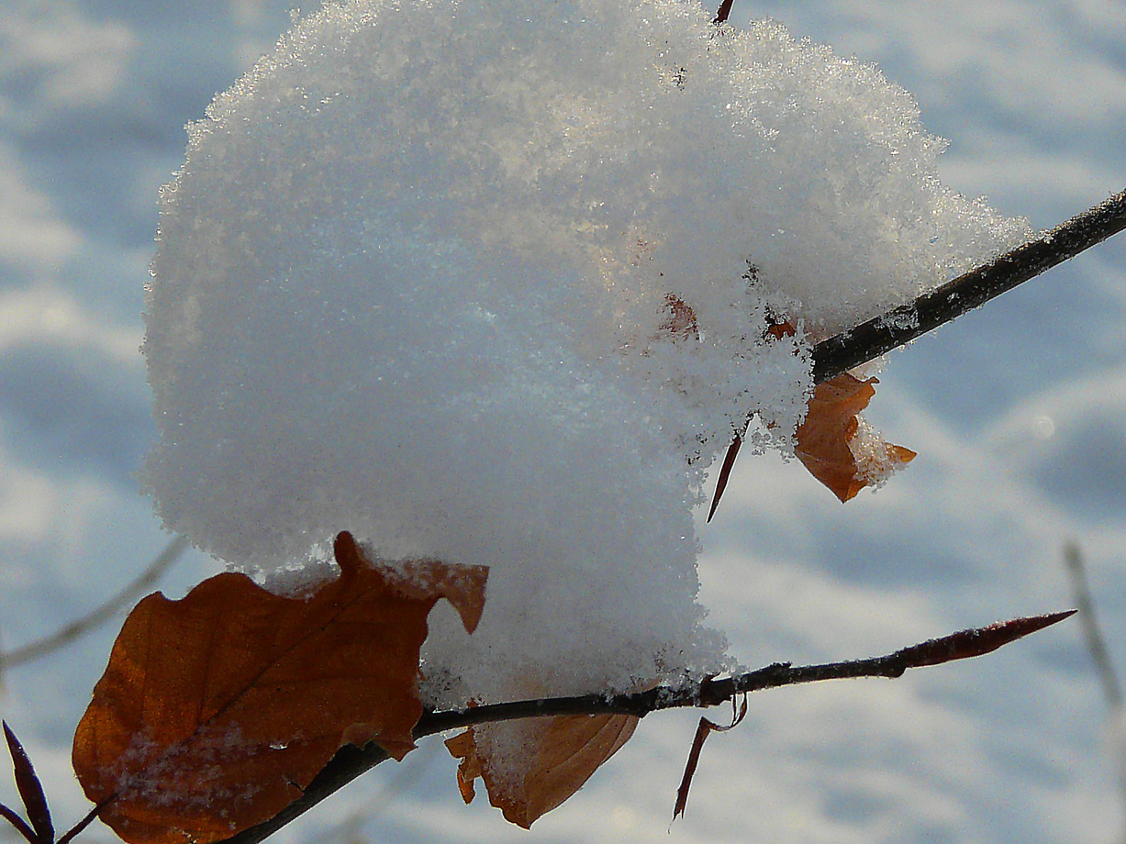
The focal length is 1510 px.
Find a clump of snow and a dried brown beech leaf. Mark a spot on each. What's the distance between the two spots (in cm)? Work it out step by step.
Clump of snow: at (520, 283), depth ≈ 21.9 cm
Dried brown beech leaf: at (543, 763), depth ≈ 22.2 cm
Difference in the image plane ≈ 7.1 cm
Depth difference = 22.2 - 21.9 = 0.3 cm
Straight-line distance = √(difference in the image plane² + depth difference²) = √(7.1² + 0.3²) = 7.1 cm
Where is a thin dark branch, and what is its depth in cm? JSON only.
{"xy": [747, 681], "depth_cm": 18.9}
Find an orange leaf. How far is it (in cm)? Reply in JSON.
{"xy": [258, 694], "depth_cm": 20.7}
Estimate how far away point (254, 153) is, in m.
0.225
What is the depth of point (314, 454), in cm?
20.8
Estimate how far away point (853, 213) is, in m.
0.237
